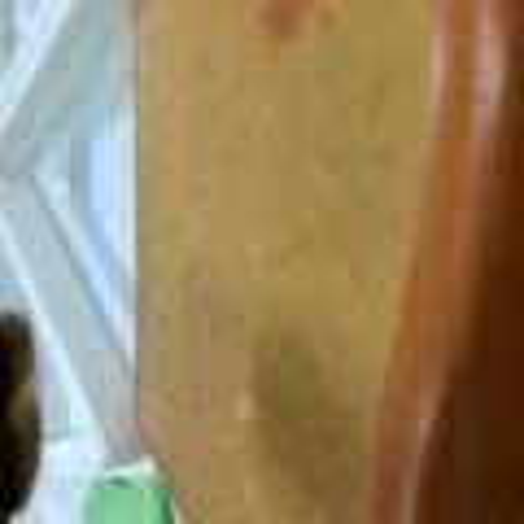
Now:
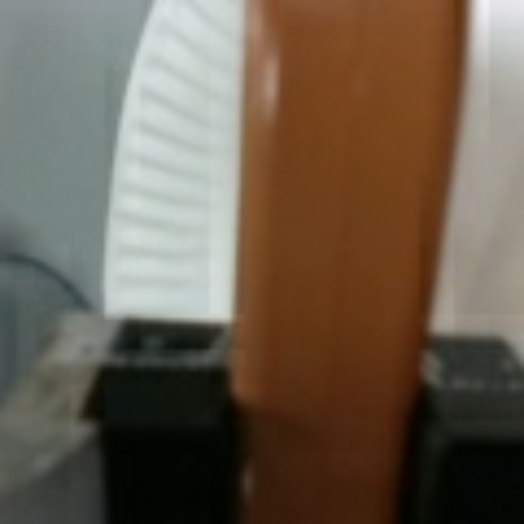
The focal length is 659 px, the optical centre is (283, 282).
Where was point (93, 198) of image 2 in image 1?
out of view
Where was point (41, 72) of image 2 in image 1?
out of view
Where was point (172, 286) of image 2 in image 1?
out of view
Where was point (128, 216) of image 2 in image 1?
out of view
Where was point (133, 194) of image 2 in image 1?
out of view
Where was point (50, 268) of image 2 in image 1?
out of view
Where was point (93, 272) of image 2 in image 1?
out of view
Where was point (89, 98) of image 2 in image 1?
out of view
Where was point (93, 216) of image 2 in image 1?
out of view
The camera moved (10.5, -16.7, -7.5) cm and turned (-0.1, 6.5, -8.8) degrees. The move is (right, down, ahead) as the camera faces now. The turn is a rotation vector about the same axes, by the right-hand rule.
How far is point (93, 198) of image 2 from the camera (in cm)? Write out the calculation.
In image 1: out of view, so can't triangulate
Depth by eye ≈ 24.5 cm
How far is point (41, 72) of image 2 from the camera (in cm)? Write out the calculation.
In image 1: out of view, so can't triangulate
Depth by eye ≈ 26.9 cm
